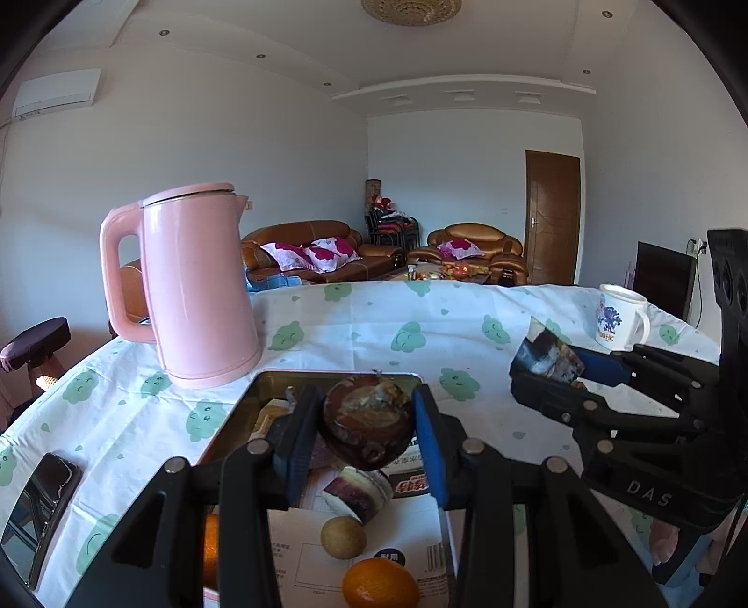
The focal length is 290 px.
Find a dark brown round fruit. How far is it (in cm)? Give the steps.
Position in the image: (367, 409)
Edges: (323, 419), (414, 425)
Apparent span = √((414 - 323)² + (425 - 419)²) = 91 px
Real span ≈ 3.4 cm
Depth = focal length × real span / apparent span = 290 × 3.4 / 91 = 10.8 cm
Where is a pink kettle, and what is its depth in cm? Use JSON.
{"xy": [201, 290], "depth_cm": 27.2}
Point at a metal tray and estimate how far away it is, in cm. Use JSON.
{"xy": [262, 388], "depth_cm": 24.5}
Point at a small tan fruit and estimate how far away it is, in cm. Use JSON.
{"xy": [343, 537], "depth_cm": 12.1}
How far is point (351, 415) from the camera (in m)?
0.099
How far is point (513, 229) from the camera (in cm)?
368.2
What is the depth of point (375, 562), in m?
0.103
